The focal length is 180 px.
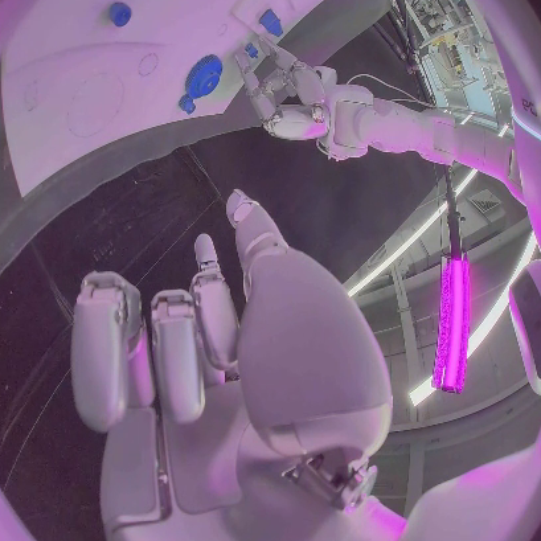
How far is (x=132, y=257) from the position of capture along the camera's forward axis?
59.2 cm

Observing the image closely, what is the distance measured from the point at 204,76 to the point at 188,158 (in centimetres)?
85.2

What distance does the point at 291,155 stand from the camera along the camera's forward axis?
2.672 feet

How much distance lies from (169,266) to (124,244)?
0.711 feet

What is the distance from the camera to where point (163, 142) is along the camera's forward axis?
255 millimetres

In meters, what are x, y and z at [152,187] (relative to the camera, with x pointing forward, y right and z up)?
(0.694, -0.551, 0.321)

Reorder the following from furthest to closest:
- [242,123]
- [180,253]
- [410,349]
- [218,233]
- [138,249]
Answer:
[410,349]
[218,233]
[180,253]
[138,249]
[242,123]

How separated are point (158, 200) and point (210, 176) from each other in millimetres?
353

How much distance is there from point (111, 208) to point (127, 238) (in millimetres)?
129

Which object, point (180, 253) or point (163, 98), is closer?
point (163, 98)

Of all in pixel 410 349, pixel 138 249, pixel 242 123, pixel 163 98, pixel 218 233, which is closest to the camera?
pixel 163 98

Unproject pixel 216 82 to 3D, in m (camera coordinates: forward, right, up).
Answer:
(0.200, -0.075, 0.223)

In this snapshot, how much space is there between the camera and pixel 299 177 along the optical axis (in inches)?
34.18

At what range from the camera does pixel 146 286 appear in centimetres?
62.3

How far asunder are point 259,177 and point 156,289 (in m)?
0.672

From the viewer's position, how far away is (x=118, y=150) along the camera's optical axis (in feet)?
0.549

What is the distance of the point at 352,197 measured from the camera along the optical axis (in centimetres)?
86.8

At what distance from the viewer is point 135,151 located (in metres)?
0.205

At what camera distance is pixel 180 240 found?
2.563 ft

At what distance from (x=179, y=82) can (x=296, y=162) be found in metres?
0.741

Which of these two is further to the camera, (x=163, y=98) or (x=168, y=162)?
(x=168, y=162)

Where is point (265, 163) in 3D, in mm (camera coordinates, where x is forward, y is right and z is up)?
(853, -22, 440)

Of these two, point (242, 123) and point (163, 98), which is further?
point (242, 123)
